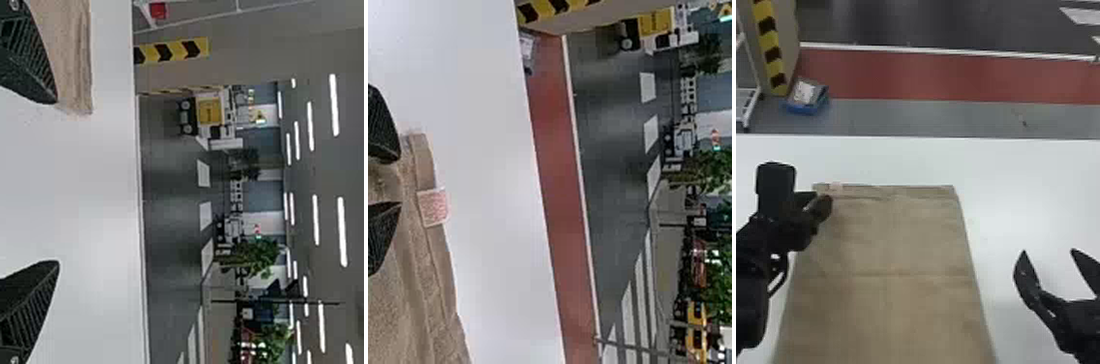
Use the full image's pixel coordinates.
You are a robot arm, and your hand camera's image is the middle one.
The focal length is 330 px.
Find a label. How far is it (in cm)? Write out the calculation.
Pixel: (433, 206)
Edge pixels: (430, 189), (436, 225)
Apparent size = √((436 - 430)² + (225 - 189)²) = 36 px
Physical size ≈ 2.7 cm
Distance = focal length × physical size / apparent size = 330 × 2.7 / 36 = 24.8 cm
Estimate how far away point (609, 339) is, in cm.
364.6
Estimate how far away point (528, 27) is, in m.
2.137
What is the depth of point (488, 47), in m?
0.325
